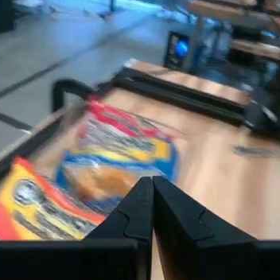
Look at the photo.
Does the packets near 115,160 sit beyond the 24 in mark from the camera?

No

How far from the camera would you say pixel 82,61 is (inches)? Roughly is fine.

That's 106 in.

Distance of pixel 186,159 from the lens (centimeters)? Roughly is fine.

45 cm.

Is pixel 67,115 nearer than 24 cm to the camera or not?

No

